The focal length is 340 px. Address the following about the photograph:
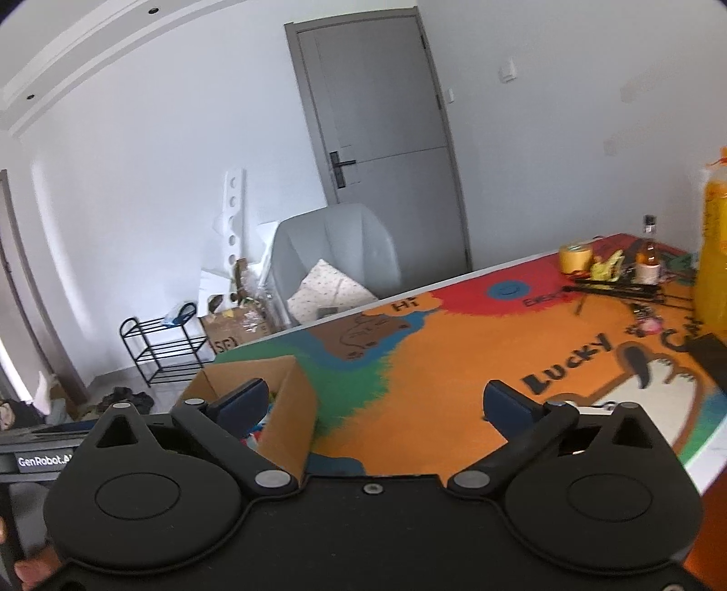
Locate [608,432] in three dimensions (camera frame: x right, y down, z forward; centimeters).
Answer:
(5.8, 3.3, 6.4)

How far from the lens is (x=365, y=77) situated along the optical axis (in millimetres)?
1791

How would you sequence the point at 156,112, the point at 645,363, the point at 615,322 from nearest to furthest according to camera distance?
the point at 645,363 < the point at 615,322 < the point at 156,112

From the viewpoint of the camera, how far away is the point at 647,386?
32.1 cm

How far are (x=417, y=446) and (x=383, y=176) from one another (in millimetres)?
1927

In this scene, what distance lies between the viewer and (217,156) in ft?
5.931

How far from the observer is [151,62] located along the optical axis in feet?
4.775

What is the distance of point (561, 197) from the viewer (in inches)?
45.78

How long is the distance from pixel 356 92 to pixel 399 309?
1724 millimetres

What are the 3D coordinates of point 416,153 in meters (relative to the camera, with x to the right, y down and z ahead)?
(0.280, -0.934, 2.023)

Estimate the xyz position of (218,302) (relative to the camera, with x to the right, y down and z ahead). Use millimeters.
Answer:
(-962, 17, 1958)

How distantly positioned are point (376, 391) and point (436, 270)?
6.374ft

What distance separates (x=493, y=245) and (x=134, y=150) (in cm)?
240.3

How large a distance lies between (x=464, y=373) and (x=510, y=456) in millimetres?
422

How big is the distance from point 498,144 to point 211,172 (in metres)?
1.669

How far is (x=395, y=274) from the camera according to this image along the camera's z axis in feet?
4.095

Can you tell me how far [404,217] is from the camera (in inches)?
85.12

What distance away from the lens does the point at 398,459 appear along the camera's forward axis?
1.166 ft

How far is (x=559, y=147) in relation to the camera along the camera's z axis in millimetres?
1064

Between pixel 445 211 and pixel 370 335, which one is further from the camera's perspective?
pixel 445 211

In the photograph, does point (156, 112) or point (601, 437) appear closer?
point (601, 437)

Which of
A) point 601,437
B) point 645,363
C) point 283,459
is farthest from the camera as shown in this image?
point 645,363
